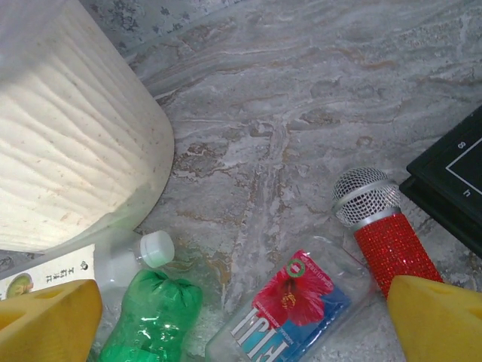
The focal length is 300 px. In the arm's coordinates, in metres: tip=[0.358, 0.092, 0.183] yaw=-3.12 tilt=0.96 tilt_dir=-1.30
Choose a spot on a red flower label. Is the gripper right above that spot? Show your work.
Red flower label: at (290, 297)
Where the gripper would land: (303, 311)
Error right in the picture ≈ -0.008 m
Error up in the picture ≈ 0.009 m
Picture right, in the arm's axes = (cos(yaw), sin(yaw)) = (cos(-3.12), sin(-3.12)) = (-1.000, -0.022)
Picture up, in the arm's axes = (-sin(yaw), cos(yaw)) = (0.022, -1.000)
Move = error right * picture right + error up * picture up = -0.008 * (-1.000, -0.022) + 0.009 * (0.022, -1.000) = (0.008, -0.009) m
New position = tip + move = (0.358, 0.092) + (0.008, -0.009) = (0.366, 0.083) m
Distance to move = sqrt(0.008^2 + (-0.009)^2) = 0.012 m
Lined up (within 0.02 m)? 0.012 < 0.02, so yes
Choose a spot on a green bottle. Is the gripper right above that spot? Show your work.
Green bottle: at (161, 305)
Where the gripper would land: (303, 311)
Error right in the picture ≈ -0.105 m
Error up in the picture ≈ 0.007 m
Picture right, in the arm's axes = (cos(yaw), sin(yaw)) = (cos(-3.12), sin(-3.12)) = (-1.000, -0.022)
Picture up, in the arm's axes = (-sin(yaw), cos(yaw)) = (0.022, -1.000)
Move = error right * picture right + error up * picture up = -0.105 * (-1.000, -0.022) + 0.007 * (0.022, -1.000) = (0.105, -0.005) m
New position = tip + move = (0.358, 0.092) + (0.105, -0.005) = (0.463, 0.087) m
Distance to move = sqrt(0.105^2 + (-0.005)^2) = 0.105 m
Lined up (within 0.02 m)? 0.105 >= 0.02, so no
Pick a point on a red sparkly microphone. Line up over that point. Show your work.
Red sparkly microphone: at (365, 195)
Where the gripper would land: (303, 311)
Error right in the picture ≈ 0.052 m
Error up in the picture ≈ 0.073 m
Picture right, in the arm's axes = (cos(yaw), sin(yaw)) = (cos(-3.12), sin(-3.12)) = (-1.000, -0.022)
Picture up, in the arm's axes = (-sin(yaw), cos(yaw)) = (0.022, -1.000)
Move = error right * picture right + error up * picture up = 0.052 * (-1.000, -0.022) + 0.073 * (0.022, -1.000) = (-0.050, -0.074) m
New position = tip + move = (0.358, 0.092) + (-0.050, -0.074) = (0.308, 0.018) m
Distance to move = sqrt((-0.050)^2 + (-0.074)^2) = 0.089 m
Lined up to begin with (within 0.02 m)? 0.089 >= 0.02, so no
